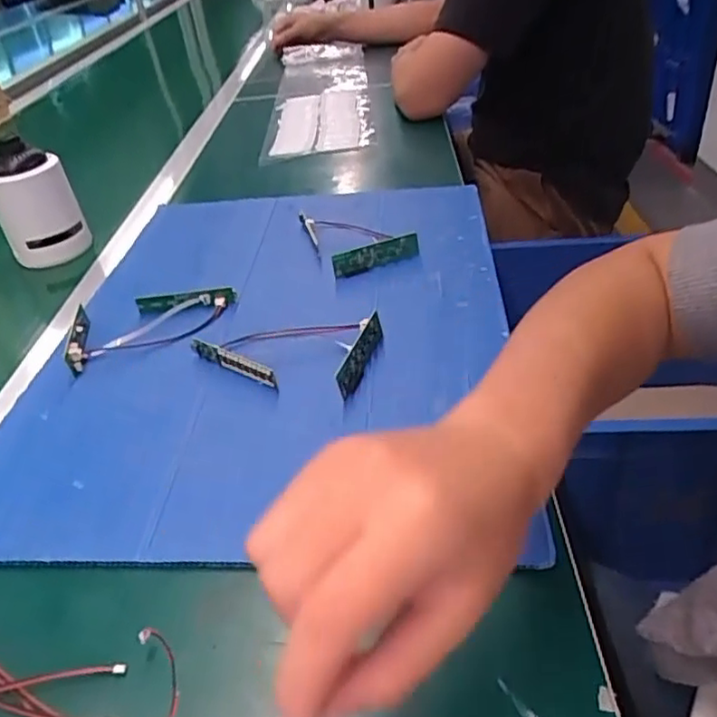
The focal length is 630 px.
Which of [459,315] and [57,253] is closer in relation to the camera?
[459,315]

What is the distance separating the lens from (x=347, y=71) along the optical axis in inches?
42.50

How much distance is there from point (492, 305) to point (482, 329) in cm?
3.1

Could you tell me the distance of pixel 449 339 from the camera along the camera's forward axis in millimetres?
480

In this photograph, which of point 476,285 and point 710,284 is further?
point 476,285

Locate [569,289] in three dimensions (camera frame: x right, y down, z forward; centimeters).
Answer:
(12.0, -3.9, 35.9)

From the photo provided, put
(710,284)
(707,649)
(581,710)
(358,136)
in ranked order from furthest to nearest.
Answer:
1. (358,136)
2. (707,649)
3. (710,284)
4. (581,710)

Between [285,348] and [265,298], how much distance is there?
8.2 centimetres

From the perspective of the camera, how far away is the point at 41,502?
1.282 ft

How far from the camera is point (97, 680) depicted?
293mm

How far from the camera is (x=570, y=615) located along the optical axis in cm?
29.3

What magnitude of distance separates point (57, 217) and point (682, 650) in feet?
2.116

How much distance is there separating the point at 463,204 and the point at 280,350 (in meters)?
0.279

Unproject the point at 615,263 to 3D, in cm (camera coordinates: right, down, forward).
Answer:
(15.4, -5.7, 38.0)

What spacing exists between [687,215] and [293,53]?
5.298ft

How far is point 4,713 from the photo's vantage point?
0.284 m

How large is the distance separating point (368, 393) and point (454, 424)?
18.8cm

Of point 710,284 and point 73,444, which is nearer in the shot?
point 710,284

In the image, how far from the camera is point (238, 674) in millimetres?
296

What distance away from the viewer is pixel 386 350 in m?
0.471

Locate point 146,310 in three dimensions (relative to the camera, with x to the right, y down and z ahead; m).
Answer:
(-0.179, -0.041, 0.532)

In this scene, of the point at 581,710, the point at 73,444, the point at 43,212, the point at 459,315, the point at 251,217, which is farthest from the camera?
the point at 251,217

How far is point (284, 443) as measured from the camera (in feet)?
1.407
